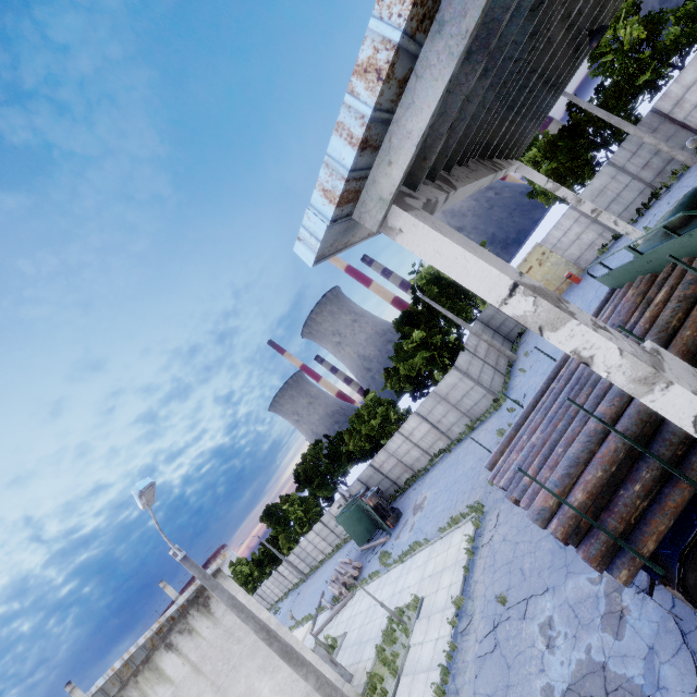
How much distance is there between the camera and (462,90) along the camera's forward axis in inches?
135

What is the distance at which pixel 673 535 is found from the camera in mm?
5867

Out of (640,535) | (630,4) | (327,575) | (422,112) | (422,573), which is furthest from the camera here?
(327,575)

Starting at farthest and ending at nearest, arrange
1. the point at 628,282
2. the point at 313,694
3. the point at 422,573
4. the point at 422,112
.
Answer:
the point at 422,573 → the point at 313,694 → the point at 628,282 → the point at 422,112

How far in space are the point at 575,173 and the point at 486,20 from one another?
3173 cm

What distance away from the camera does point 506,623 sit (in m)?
10.0

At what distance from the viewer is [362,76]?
2.50 m

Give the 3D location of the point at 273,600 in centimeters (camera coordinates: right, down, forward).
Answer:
(-1311, 4431, 6125)

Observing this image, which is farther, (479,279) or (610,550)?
(610,550)

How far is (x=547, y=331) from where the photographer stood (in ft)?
10.8

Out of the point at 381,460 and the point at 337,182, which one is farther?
the point at 381,460

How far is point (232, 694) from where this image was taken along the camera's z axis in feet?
40.3

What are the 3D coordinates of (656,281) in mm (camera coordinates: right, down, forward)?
(6100, -1328, 6910)

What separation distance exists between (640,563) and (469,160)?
805 cm

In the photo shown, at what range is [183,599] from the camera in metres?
13.1

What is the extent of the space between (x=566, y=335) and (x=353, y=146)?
251cm

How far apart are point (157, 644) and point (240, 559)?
67.1m

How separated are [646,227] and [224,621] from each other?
2842 cm

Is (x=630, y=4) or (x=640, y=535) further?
(x=630, y=4)

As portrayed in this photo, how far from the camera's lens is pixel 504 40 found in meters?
3.86

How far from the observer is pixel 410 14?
7.22ft

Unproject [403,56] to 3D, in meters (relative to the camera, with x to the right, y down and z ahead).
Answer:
(0.38, -2.04, 2.43)

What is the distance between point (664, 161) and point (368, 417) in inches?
1054
